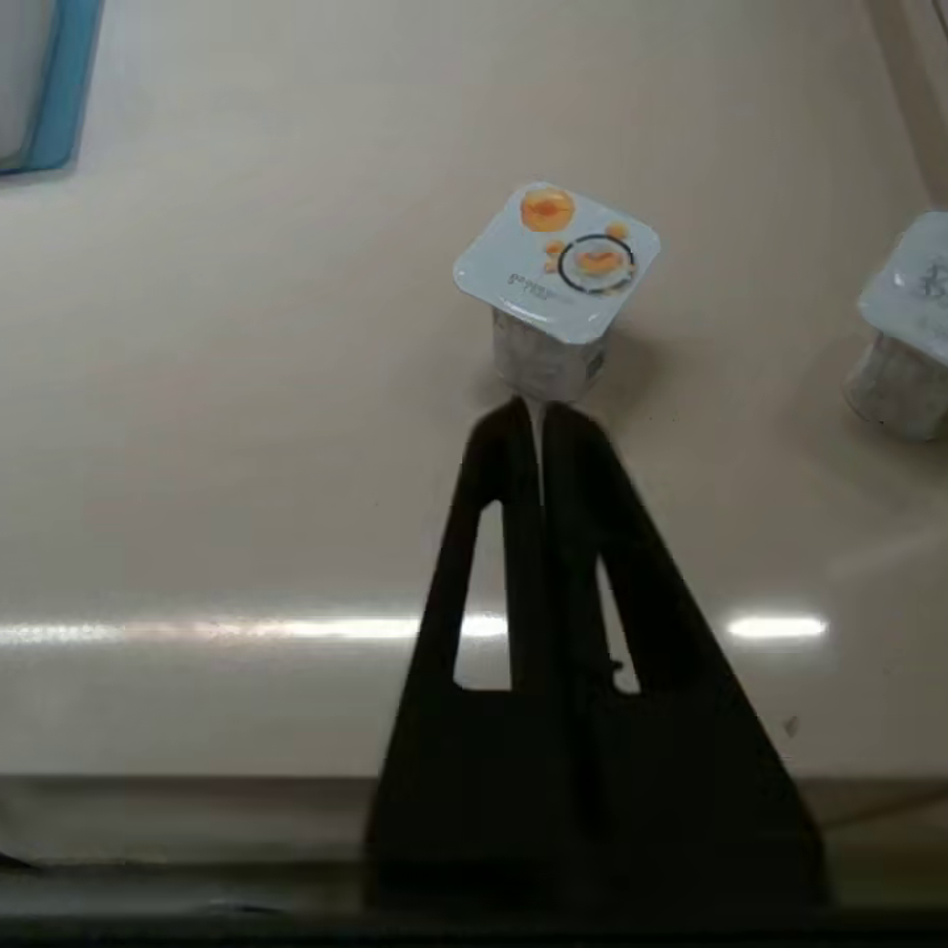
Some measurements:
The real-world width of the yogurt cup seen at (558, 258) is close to 63 mm.
